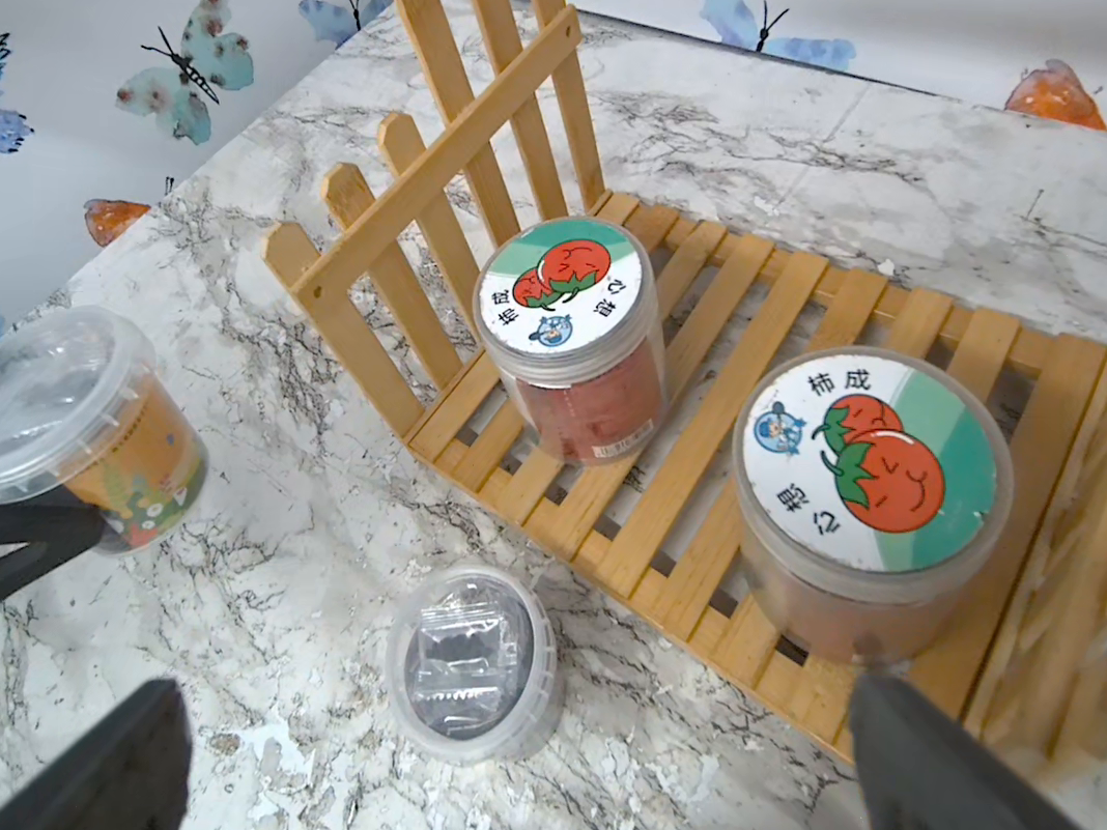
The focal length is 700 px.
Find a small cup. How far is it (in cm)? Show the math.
Location: (58, 413)
Edge pixels: (8, 333), (119, 548)
Span in the image = sqrt((119 - 8)^2 + (548 - 333)^2) = 242 px
Real span ≈ 8.1 cm
Distance from the camera = focal length * real span / span in the image = 700 * 8.1 / 242 = 23.4 cm
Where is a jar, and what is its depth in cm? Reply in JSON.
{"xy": [874, 478], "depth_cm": 22.8}
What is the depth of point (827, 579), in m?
0.220
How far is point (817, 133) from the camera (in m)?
0.474
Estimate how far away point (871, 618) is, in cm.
22.7
